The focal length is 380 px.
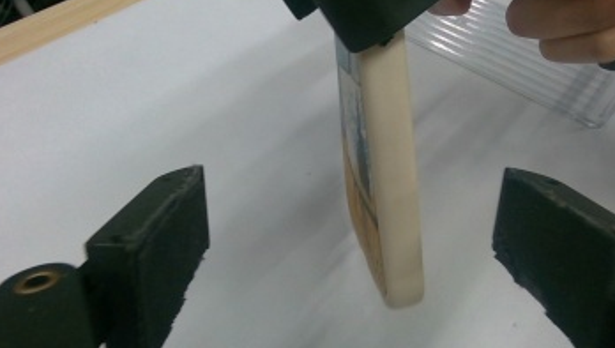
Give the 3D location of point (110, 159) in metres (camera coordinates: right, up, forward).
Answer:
(-0.119, 0.009, 0.234)

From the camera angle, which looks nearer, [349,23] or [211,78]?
[349,23]

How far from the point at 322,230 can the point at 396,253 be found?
0.10 metres

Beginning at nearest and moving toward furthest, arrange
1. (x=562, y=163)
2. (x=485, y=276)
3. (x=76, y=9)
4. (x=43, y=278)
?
(x=43, y=278), (x=485, y=276), (x=562, y=163), (x=76, y=9)

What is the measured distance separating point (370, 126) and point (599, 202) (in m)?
0.18

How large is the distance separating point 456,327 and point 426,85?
0.16m

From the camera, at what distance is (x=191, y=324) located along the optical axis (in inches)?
6.94

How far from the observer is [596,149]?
22.3 cm

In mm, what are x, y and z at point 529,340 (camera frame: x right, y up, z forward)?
(97, -73, 166)

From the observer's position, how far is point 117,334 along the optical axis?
69 millimetres

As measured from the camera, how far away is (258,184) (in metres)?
0.22

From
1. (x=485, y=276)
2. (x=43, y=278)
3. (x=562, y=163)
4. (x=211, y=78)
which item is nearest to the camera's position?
(x=43, y=278)

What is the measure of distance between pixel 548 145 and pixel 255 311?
0.637ft

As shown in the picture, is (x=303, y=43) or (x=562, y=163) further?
(x=303, y=43)

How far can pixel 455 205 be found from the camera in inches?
8.09

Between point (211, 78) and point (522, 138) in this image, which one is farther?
point (211, 78)

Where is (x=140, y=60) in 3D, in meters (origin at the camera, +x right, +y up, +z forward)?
(-0.126, 0.086, 0.288)

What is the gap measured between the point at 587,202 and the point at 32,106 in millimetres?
313

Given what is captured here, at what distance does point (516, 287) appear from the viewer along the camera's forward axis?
17.9 cm

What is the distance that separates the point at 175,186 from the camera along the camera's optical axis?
0.09m

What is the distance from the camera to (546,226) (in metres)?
0.08

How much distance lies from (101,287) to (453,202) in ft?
0.59

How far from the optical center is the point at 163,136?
0.24 meters
